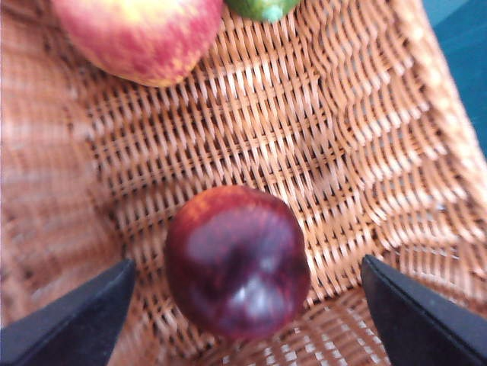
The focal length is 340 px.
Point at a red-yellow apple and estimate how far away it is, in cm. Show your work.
Location: (141, 34)
Edge pixels: (74, 43), (212, 43)
Size in the image = 212 - 74 = 138 px
Physical size ≈ 5.8 cm
Depth = focal length · physical size / size in the image = 340 · 5.8 / 138 = 14.3 cm
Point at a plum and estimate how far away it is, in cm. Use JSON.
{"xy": [237, 261], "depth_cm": 12.5}
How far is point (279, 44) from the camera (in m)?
0.197
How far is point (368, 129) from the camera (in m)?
0.178
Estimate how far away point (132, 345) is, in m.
0.163
